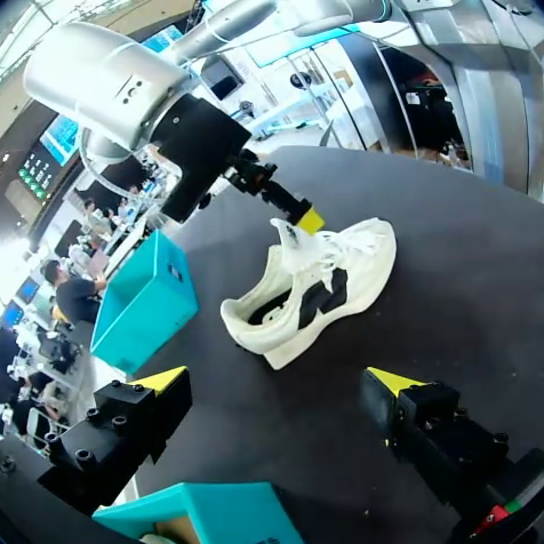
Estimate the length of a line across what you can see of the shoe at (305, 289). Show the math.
Real size ≈ 20.9 cm
Edge pixels: (265, 358), (340, 232)
Size in the image = √((340 - 265)² + (358 - 232)²) = 147 px
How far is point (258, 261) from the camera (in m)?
0.546
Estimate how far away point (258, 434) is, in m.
0.292
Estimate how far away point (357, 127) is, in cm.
168.3
